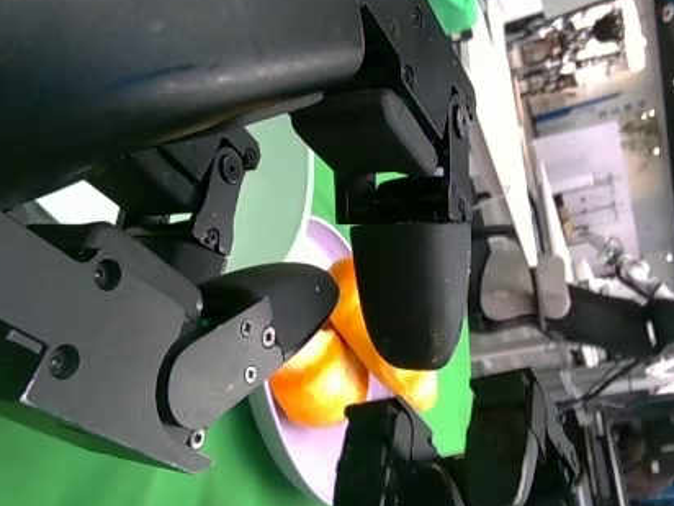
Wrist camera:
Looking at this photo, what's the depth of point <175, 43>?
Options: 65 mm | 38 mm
65 mm
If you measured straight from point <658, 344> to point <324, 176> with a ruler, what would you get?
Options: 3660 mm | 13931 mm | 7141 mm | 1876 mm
1876 mm
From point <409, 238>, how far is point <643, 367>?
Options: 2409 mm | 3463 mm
2409 mm
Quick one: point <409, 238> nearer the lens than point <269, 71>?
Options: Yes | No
No
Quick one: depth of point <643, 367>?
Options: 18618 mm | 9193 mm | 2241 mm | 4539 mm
2241 mm
